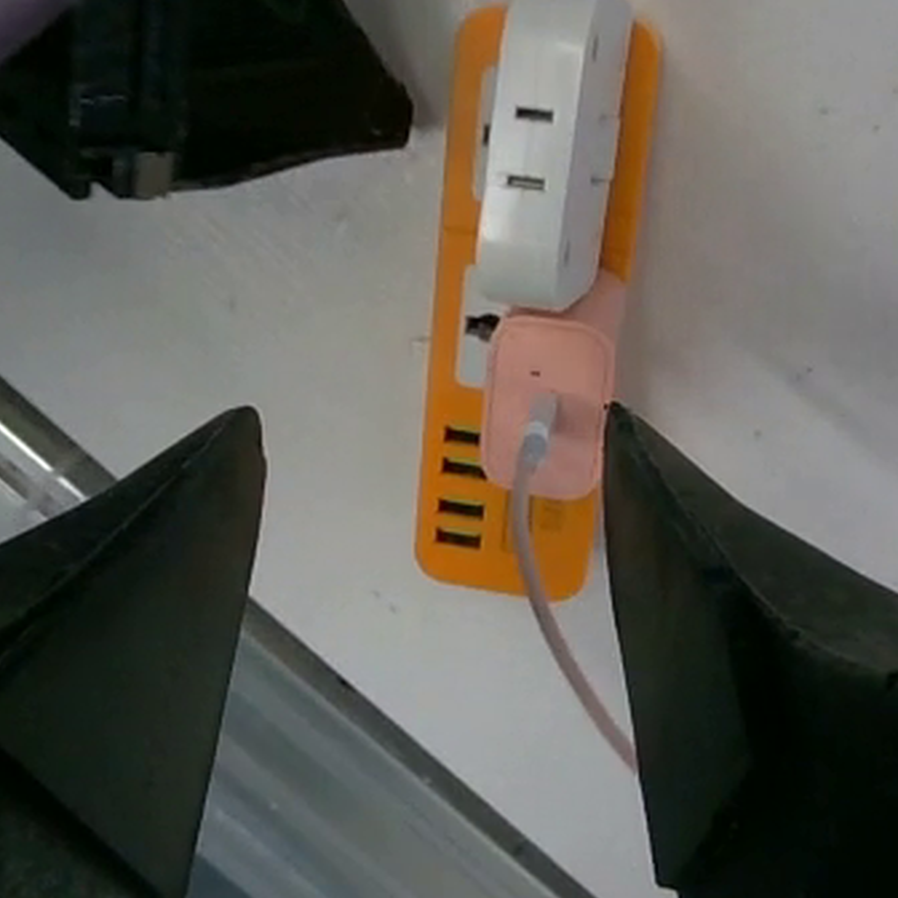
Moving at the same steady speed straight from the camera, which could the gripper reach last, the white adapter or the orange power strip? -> the orange power strip
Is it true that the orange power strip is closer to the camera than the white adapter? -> no
